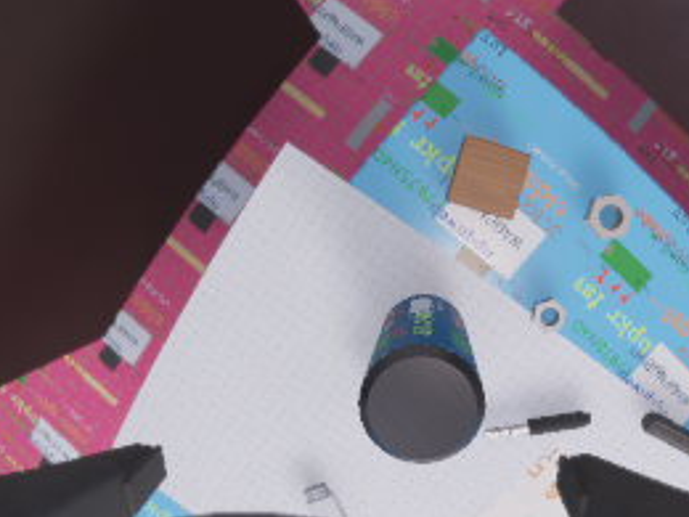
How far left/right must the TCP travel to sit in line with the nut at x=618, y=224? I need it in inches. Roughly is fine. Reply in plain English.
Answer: Taken left-right from the claw, the nut at x=618, y=224 is located 5in to the right.
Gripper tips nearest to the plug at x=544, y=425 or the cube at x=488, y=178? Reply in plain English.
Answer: When the plug at x=544, y=425 and the cube at x=488, y=178 are compared by distance to the fingertips, the closer is the cube.
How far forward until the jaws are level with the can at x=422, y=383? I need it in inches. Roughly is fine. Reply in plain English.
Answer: The along-axis distance from the fingertips to the can at x=422, y=383 works out to 4in.
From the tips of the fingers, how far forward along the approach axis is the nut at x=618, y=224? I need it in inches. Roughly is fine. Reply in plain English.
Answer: The fingertips would come level with the nut at x=618, y=224 after a forward move of 9in.
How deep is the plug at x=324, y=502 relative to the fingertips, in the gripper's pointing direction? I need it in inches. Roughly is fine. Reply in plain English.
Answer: To be level with the plug at x=324, y=502, the gripper must still advance 9in.
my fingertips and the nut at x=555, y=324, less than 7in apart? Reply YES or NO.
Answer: NO.
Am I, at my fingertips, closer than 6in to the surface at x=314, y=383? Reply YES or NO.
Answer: NO.
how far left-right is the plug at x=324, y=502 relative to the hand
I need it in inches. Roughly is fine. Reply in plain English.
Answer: The left-right offset of the plug at x=324, y=502 with respect to the end effector is 2in to the left.
